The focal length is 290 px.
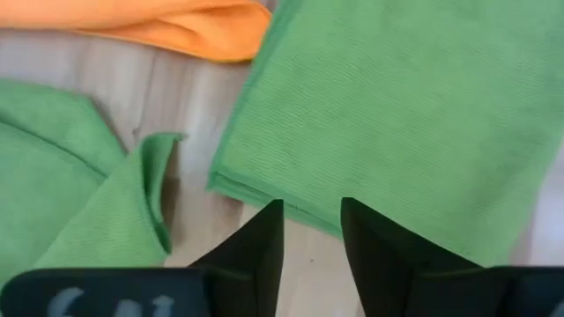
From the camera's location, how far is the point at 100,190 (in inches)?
6.46

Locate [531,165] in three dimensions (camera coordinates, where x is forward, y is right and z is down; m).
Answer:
(0.183, 0.161, 0.003)

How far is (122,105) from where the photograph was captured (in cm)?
18.3

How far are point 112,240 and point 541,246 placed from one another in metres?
0.270

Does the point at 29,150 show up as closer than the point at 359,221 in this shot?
No

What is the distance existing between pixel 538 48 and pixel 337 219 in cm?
16.9

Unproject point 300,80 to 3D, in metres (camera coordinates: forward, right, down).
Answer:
(0.182, 0.010, -0.052)

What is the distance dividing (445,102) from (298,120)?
95 mm

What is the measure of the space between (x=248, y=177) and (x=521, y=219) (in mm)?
180

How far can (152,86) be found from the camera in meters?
0.183

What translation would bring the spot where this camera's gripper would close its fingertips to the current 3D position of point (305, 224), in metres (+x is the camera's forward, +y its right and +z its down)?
(0.076, 0.003, 0.022)

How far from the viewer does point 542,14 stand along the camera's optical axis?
0.181 metres

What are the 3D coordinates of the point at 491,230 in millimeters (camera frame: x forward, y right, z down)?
(185, 135, 45)

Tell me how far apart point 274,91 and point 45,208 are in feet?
0.540

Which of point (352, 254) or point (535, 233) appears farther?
point (535, 233)

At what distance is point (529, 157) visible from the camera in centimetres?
18.3

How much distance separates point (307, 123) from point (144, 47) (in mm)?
116

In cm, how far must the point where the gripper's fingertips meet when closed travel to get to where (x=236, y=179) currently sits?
8.3

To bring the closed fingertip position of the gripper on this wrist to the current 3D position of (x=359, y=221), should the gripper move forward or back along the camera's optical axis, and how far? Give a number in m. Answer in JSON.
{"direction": "back", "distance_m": 0.025}

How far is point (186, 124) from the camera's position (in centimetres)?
18.4

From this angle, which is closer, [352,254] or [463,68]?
[352,254]

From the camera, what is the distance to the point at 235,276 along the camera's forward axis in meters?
0.043

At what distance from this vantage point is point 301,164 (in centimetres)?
18.3

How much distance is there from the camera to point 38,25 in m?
0.170

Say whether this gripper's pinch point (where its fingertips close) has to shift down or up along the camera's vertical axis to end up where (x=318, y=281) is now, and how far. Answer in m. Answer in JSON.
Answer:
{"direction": "down", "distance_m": 0.060}
